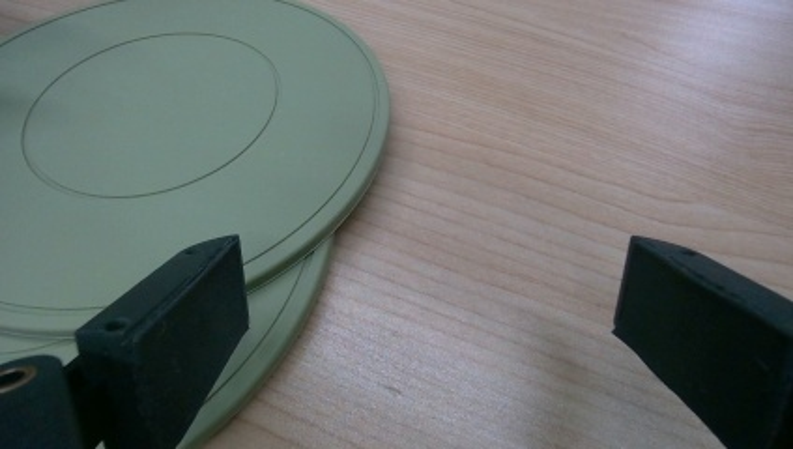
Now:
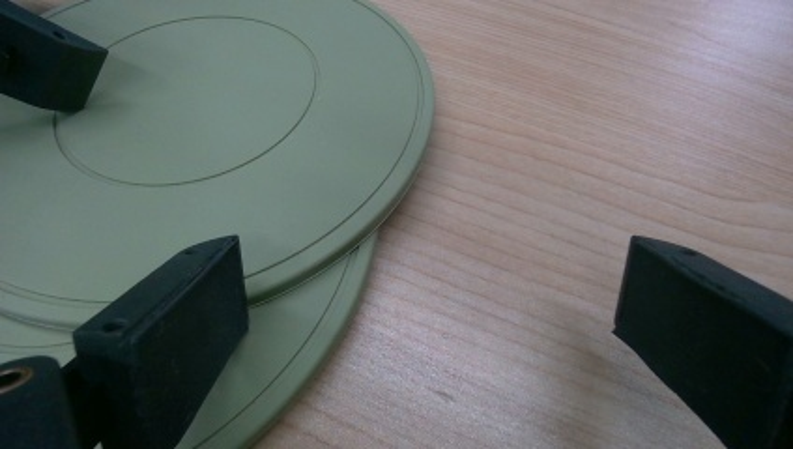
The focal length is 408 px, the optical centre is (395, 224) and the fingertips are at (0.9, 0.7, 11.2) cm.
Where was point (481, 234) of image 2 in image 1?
[433, 238]
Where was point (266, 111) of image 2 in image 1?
[228, 123]
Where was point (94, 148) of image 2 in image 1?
[62, 163]
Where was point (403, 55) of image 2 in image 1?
[361, 68]
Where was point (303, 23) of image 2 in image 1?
[267, 38]
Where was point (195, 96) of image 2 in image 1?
[160, 110]
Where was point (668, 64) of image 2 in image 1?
[618, 74]
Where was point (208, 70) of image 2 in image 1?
[173, 84]
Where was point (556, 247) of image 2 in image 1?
[503, 249]
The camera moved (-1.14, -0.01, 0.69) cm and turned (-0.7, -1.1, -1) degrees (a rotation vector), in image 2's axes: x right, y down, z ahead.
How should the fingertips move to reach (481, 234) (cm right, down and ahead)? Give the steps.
In image 1: (433, 238)
Lens distortion: small
Without the rotation = (433, 238) rotated by (0.7, 1.1, 1) degrees = (441, 234)
Parallax in x = 441 - 481 = -40 px
Pixels from centre = 441 - 395 = 46 px
Depth = (focal length × move right - pixels from centre × move ahead) / parallax = (408 × (-1.14) - 46 × 0.69) / (-40) = (-465.12 - 31.74) / (-40) = -496.86 / (-40) = 12.4 cm
Right of the camera = (x - centre x) × depth / focal length = (481 - 395) × 12.4 / 408 = 2.6 cm
Down from the camera = (y - centre y) × depth / focal length = (234 - 224) × 12.4 / 408 = 0.3 cm
From the fingertips = (right, down, depth) - fingertips = (2.6, 0.3, 12.4) - (0.9, 0.7, 11.2) = (1.7, -0.4, 1.2) cm
Would closing now pinch that exact spot? maybe
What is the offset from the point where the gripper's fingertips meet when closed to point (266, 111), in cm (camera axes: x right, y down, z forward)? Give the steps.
In image 1: (228, 123)
Lens distortion: small
Without the rotation = (228, 123) rotated by (0.7, 1.1, 1) degrees = (238, 116)
Parallax in x = 238 - 266 = -28 px
Pixels from centre = 238 - 395 = -157 px
Depth = (focal length × move right - pixels from centre × move ahead) / parallax = (408 × (-1.14) - (-157) × 0.69) / (-28) = (-465.12 - (-108.33)) / (-28) = -356.79 / (-28) = 12.7 cm
Right of the camera = (x - centre x) × depth / focal length = (266 - 395) × 12.7 / 408 = -4.0 cm
Down from the camera = (y - centre y) × depth / focal length = (111 - 224) × 12.7 / 408 = -3.5 cm
From the fingertips = (right, down, depth) - fingertips = (-4.0, -3.5, 12.7) - (0.9, 0.7, 11.2) = (-4.9, -4.2, 1.5) cm
Would closing now pinch that exact spot? no
